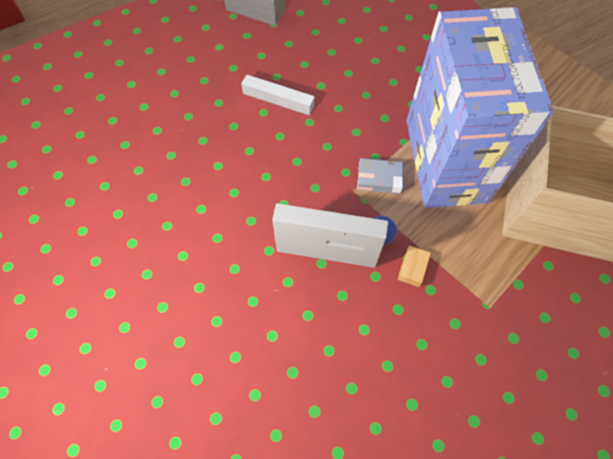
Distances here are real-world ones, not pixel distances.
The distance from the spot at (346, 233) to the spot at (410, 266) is 125 mm.
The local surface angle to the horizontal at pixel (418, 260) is 0 degrees.
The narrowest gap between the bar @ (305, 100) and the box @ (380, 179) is 126 mm.
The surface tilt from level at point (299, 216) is 0 degrees.
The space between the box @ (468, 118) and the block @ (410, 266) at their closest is 76 mm.
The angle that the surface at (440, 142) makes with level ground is 90 degrees.
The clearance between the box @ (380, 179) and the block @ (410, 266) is 94 mm.
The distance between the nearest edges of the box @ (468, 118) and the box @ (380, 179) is 25 mm.
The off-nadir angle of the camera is 25 degrees.
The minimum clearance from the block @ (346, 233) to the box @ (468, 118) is 106 mm.
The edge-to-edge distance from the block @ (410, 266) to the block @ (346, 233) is 36 mm.
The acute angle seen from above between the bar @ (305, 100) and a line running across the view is 22 degrees.
